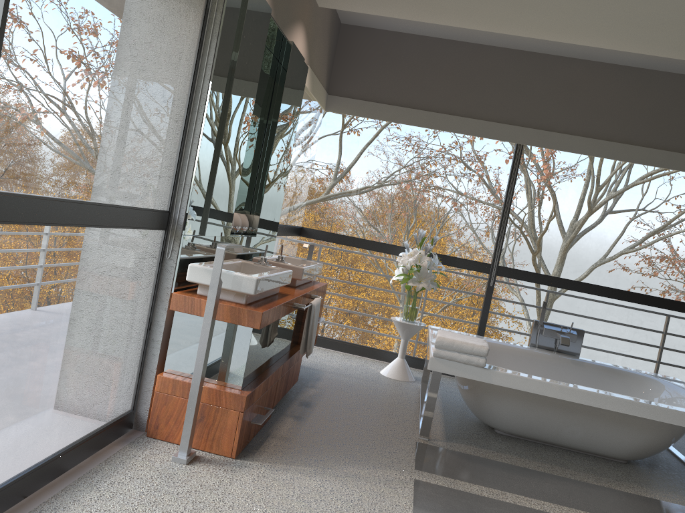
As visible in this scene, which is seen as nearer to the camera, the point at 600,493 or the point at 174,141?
the point at 600,493

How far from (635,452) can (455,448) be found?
3.93 feet

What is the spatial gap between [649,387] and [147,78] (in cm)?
495

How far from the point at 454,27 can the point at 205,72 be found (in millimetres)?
2938

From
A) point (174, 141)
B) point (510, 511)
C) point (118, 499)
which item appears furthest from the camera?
point (174, 141)

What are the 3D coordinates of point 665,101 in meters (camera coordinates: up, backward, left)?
(1.29, -5.11, -2.78)

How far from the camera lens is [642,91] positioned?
5.13m

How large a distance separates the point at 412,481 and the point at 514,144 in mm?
17762

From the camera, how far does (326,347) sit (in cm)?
558

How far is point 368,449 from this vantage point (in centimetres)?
323

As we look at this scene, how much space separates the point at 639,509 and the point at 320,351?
9.64 ft

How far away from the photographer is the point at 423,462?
10.5ft

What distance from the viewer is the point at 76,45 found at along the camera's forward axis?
3.26 m

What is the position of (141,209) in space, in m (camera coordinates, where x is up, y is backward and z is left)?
(0.18, -2.55, 0.87)

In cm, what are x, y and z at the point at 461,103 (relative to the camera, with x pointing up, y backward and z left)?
(133, -534, -108)

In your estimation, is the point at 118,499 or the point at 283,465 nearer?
the point at 118,499

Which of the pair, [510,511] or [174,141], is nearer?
[510,511]

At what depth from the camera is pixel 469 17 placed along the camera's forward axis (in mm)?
4176

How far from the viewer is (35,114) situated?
1056 centimetres

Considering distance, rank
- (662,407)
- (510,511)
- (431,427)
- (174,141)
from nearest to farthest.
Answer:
(510,511) → (662,407) → (431,427) → (174,141)

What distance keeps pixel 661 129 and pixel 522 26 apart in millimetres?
1851

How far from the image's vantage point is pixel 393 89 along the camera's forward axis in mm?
5426

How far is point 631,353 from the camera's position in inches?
263
